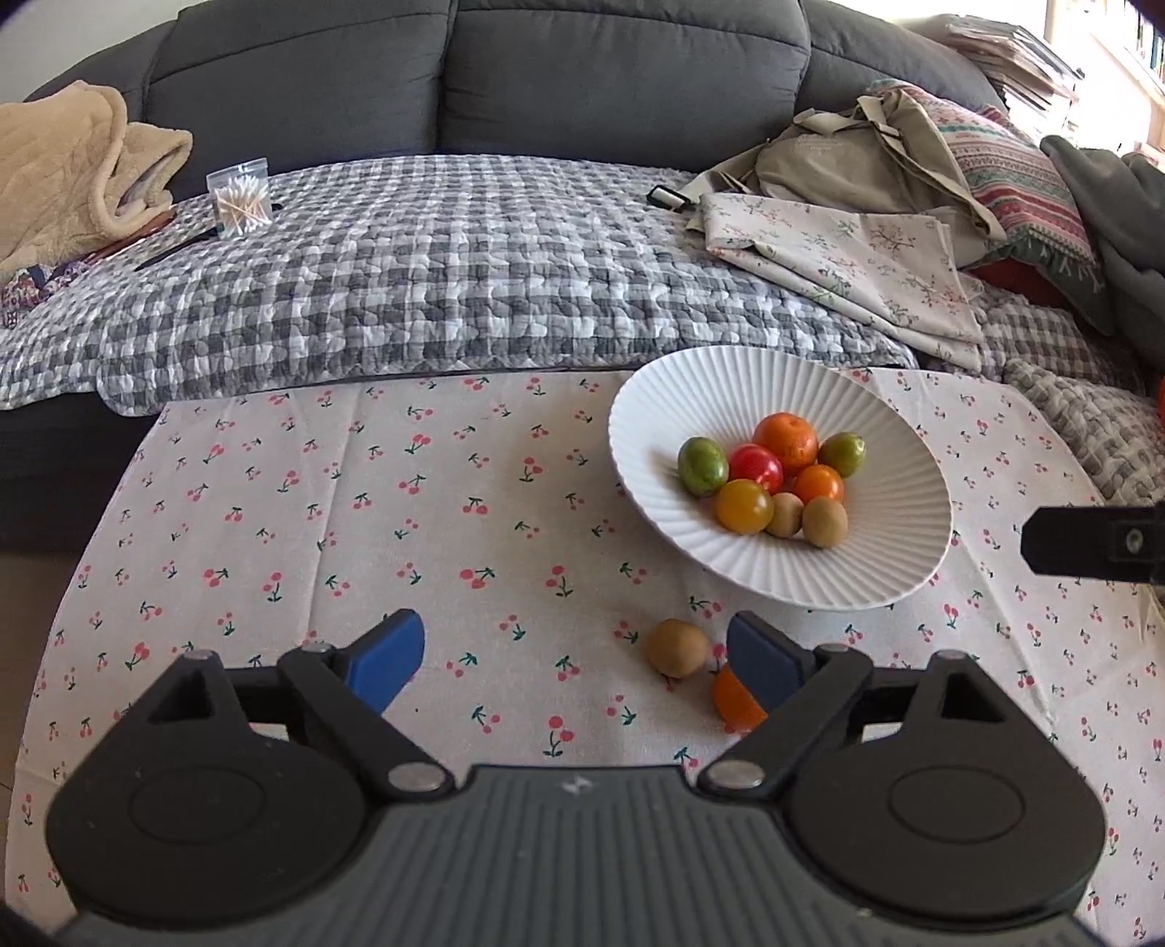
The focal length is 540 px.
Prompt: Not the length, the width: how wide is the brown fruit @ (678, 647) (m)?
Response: Roughly 0.028 m.

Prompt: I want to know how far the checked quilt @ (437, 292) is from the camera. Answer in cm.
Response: Looks like 38.4 cm.

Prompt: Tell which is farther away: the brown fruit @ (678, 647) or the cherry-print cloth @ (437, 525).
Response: The cherry-print cloth is farther.

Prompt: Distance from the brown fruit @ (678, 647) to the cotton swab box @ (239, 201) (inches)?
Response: Roughly 23.6 in.

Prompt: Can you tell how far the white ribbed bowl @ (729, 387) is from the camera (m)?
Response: Approximately 0.359 m.

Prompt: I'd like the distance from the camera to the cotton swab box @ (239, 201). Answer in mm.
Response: The depth is 444 mm.

